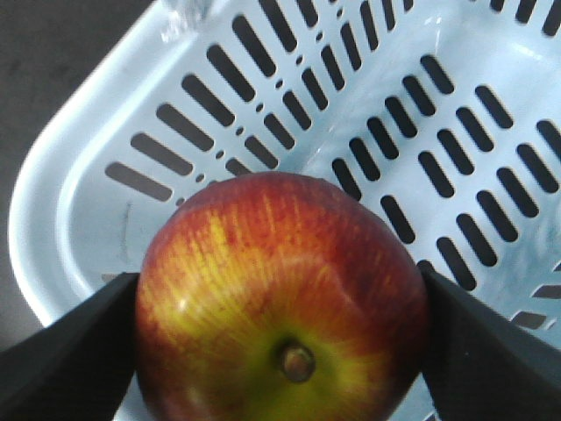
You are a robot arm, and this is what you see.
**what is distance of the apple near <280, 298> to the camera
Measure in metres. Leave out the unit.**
0.087

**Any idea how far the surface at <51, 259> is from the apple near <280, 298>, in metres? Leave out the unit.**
0.103

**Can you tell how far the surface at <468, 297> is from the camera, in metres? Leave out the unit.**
0.102

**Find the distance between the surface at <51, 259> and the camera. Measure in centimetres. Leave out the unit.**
15.2

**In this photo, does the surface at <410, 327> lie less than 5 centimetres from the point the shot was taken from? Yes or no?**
No

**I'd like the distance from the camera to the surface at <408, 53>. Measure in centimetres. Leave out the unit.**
26.7

